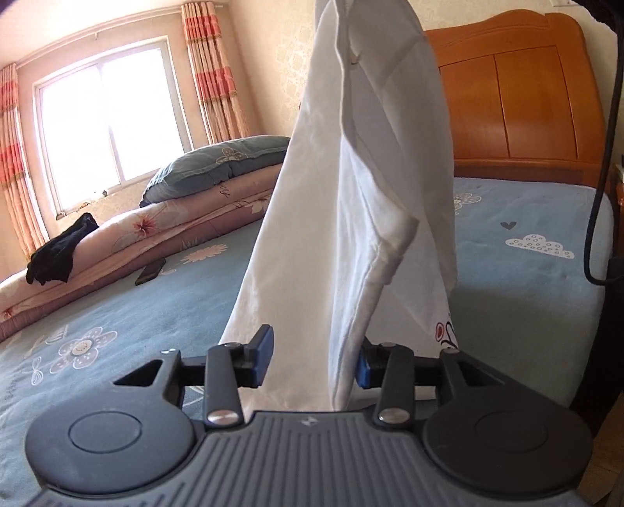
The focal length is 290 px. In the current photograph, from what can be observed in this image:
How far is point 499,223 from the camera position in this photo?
48.4 centimetres

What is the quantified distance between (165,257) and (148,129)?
1971 mm

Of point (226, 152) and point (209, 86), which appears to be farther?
point (209, 86)

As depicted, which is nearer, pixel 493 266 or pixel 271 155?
pixel 493 266

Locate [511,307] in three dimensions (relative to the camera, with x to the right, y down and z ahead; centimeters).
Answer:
(22.9, 5.0, 26.6)

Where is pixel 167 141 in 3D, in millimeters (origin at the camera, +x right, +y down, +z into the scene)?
(-1294, -1111, 2280)

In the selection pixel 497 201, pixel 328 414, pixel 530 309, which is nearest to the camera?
pixel 328 414

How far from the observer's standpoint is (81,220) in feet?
2.963

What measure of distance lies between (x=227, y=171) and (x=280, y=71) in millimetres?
1494

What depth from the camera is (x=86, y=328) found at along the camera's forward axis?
0.504 meters

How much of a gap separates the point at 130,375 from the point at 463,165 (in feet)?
3.616

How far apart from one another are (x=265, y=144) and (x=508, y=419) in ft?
3.938

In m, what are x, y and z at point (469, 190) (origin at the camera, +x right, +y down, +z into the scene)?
(0.483, -0.217, 0.758)

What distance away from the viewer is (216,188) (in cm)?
100.1

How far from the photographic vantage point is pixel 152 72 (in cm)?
200.4

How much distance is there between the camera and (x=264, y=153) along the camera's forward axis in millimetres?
1089

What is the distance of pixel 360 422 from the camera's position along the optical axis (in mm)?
57

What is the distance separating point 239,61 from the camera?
2.283 meters

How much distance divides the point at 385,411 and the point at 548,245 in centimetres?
48.0

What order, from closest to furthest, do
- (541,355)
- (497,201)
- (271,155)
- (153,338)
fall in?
(541,355) < (153,338) < (497,201) < (271,155)

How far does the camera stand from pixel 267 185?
43.58 inches

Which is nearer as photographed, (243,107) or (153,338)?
(153,338)

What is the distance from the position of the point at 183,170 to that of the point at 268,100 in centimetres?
177.4
